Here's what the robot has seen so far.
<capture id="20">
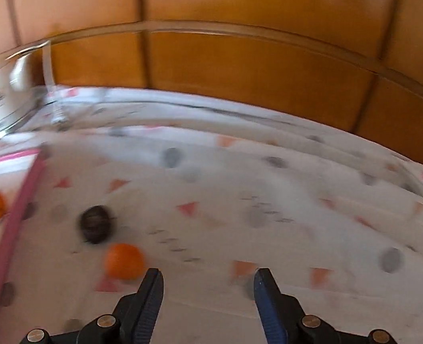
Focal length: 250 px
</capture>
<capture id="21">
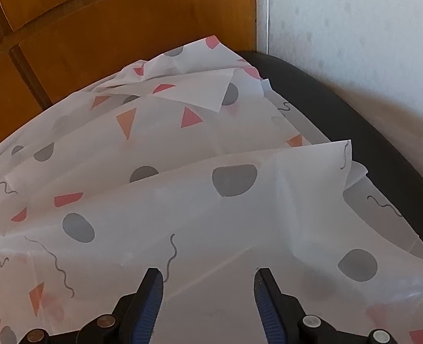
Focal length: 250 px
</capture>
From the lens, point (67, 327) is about 15.1 cm away.
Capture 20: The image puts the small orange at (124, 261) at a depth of 19.8 cm.
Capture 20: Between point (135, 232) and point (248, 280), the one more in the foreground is point (248, 280).
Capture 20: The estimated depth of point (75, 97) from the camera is 45.1 cm.
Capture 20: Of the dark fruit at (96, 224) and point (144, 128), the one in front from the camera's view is the dark fruit at (96, 224).
